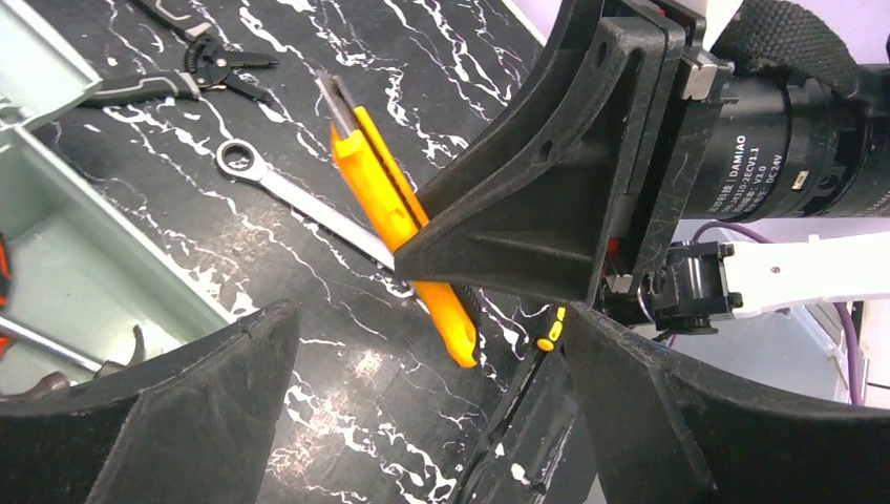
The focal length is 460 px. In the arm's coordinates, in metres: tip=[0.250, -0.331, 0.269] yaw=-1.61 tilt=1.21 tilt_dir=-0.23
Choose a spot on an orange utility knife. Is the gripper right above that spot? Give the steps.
Orange utility knife: at (368, 168)
Spot straight below the gripper: (286, 356)
Gap right in the image ≈ -0.017 m, after correcting for the viewing angle (in raw pixels, the point is right of the landing spot)
Gap up in the image ≈ 0.056 m
Image right, in the arm's axes = (cos(yaw), sin(yaw)) = (cos(-1.61), sin(-1.61)) = (-0.039, -0.999)
Image up, in the arm's axes = (-sin(yaw), cos(yaw)) = (0.999, -0.039)
Move = gap right × image right + gap up × image up = -0.017 × (-0.039, -0.999) + 0.056 × (0.999, -0.039) = (0.057, 0.015) m
New position = tip + move = (0.250, -0.331) + (0.057, 0.015) = (0.307, -0.316) m
Length of the move = √(0.057² + 0.015²) = 0.059 m
Lined up (within 0.02 m)? 0.059 ≥ 0.02, so no
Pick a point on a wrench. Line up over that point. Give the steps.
Wrench: at (251, 170)
Spot straight below the gripper: (286, 356)
Gap right in the image ≈ -0.045 m
Gap up in the image ≈ 0.149 m
Image right, in the arm's axes = (cos(yaw), sin(yaw)) = (cos(-1.61), sin(-1.61)) = (-0.039, -0.999)
Image up, in the arm's axes = (-sin(yaw), cos(yaw)) = (0.999, -0.039)
Move = gap right × image right + gap up × image up = -0.045 × (-0.039, -0.999) + 0.149 × (0.999, -0.039) = (0.151, 0.039) m
New position = tip + move = (0.250, -0.331) + (0.151, 0.039) = (0.401, -0.292) m
Length of the move = √(0.151² + 0.039²) = 0.156 m
Lined up to begin with (within 0.02 m)? 0.156 ≥ 0.02, so no
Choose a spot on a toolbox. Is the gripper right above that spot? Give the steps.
Toolbox: at (100, 284)
Spot straight below the gripper: (286, 356)
Gap right in the image ≈ -0.132 m
Gap up in the image ≈ 0.044 m
Image right, in the arm's axes = (cos(yaw), sin(yaw)) = (cos(-1.61), sin(-1.61)) = (-0.039, -0.999)
Image up, in the arm's axes = (-sin(yaw), cos(yaw)) = (0.999, -0.039)
Move = gap right × image right + gap up × image up = -0.132 × (-0.039, -0.999) + 0.044 × (0.999, -0.039) = (0.049, 0.130) m
New position = tip + move = (0.250, -0.331) + (0.049, 0.130) = (0.299, -0.201) m
Length of the move = √(0.049² + 0.130²) = 0.139 m
Lined up (within 0.02 m)? 0.139 ≥ 0.02, so no
